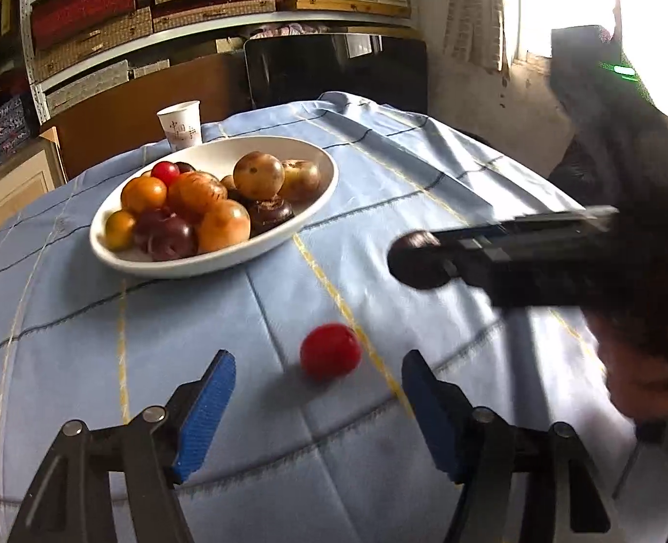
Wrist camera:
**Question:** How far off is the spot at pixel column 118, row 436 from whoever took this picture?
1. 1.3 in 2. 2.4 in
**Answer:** 2. 2.4 in

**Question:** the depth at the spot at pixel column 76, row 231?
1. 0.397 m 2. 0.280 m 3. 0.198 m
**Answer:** 2. 0.280 m

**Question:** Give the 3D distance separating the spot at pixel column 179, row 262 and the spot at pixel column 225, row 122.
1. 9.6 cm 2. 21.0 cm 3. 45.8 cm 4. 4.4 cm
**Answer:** 3. 45.8 cm

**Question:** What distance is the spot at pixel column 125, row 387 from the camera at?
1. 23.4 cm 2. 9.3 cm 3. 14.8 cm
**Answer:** 3. 14.8 cm

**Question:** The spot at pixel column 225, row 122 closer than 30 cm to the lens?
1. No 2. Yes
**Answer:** 1. No

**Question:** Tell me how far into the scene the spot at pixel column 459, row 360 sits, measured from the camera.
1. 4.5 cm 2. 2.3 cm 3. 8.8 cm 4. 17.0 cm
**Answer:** 4. 17.0 cm

